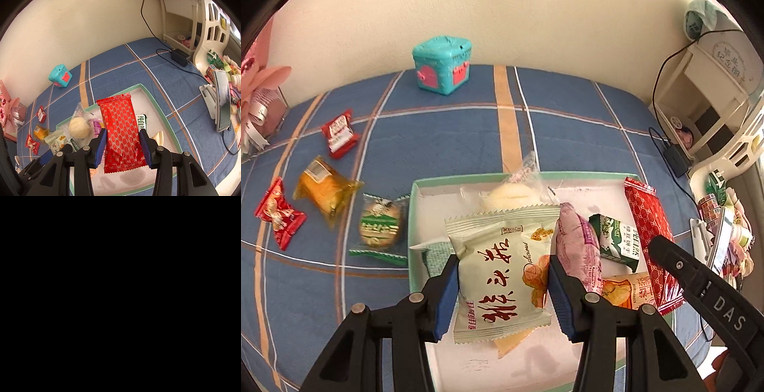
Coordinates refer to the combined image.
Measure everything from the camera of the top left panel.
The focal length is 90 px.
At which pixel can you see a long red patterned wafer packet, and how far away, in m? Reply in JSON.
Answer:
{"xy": [122, 132], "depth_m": 0.112}

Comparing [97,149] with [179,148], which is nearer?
[97,149]

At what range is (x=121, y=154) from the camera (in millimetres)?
103

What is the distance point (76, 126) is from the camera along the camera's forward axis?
199 mm

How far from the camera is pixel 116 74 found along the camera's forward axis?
30.5 centimetres

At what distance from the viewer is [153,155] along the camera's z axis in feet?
0.226

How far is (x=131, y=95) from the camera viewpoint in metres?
0.256

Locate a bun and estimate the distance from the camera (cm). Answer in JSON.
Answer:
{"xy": [79, 128], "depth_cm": 19.8}

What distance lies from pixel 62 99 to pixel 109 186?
1.138 ft

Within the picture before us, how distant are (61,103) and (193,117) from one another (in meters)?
0.451

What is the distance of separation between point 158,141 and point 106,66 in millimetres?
312

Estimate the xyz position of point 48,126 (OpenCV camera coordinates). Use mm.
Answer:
(-304, 85, 287)

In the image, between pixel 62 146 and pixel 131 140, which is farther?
pixel 62 146

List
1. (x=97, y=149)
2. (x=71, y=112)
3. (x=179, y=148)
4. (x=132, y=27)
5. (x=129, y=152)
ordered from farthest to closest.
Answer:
(x=132, y=27) > (x=71, y=112) > (x=179, y=148) > (x=129, y=152) > (x=97, y=149)

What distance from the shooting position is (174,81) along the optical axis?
24.5cm

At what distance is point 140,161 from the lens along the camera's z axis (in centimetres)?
10.0

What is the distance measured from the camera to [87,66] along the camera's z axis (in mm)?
374

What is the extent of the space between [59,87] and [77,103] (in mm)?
187

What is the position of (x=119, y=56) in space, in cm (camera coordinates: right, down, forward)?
(-0.8, -20.5, 34.6)
